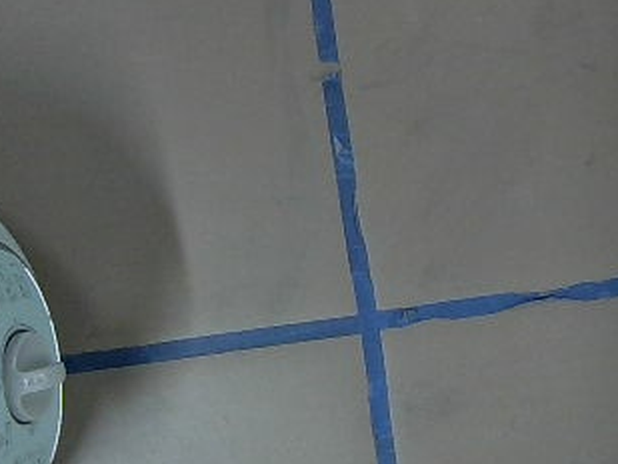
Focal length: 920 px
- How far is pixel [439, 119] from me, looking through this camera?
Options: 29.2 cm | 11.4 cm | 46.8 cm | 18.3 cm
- 46.8 cm
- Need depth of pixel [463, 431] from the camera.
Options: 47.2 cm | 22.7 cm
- 47.2 cm
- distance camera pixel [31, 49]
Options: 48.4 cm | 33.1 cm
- 48.4 cm
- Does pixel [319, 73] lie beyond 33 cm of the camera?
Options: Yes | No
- Yes
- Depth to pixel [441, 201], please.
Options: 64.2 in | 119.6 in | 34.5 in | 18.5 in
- 18.5 in
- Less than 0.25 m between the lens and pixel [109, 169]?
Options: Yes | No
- No
